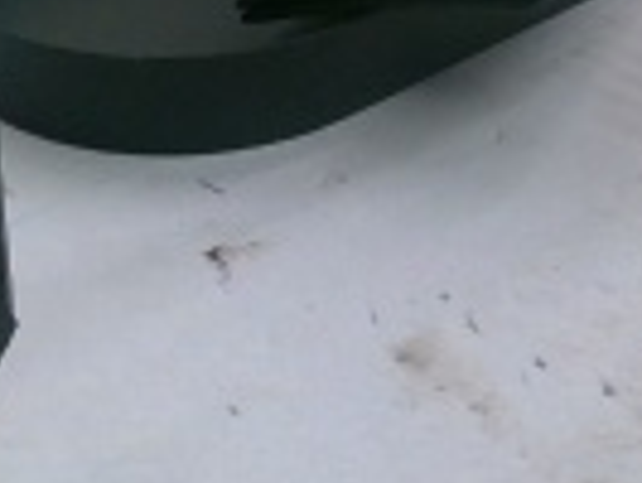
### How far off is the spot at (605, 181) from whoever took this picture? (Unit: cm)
26.6 cm

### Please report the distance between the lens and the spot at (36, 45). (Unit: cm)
24.9 cm

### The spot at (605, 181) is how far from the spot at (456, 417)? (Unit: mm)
87 mm

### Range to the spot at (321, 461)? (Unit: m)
0.202 m

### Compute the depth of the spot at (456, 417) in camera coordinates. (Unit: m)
0.210 m

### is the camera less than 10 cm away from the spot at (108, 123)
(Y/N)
N

